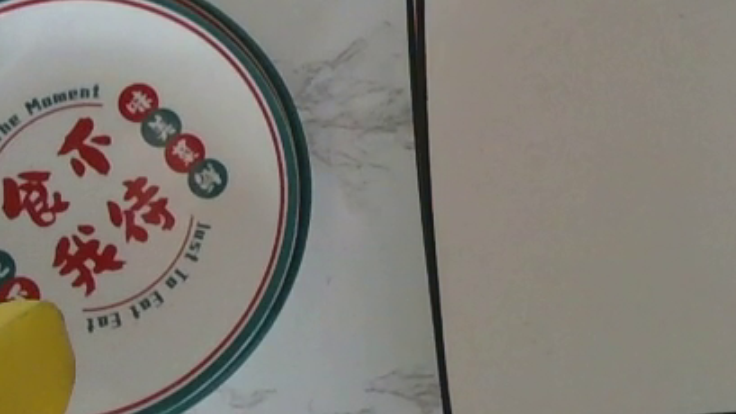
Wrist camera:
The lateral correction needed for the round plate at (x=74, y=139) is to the left.
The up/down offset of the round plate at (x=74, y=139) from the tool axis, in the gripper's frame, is 0.075 meters down.
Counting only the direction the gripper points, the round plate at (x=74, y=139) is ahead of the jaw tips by 0.180 meters.
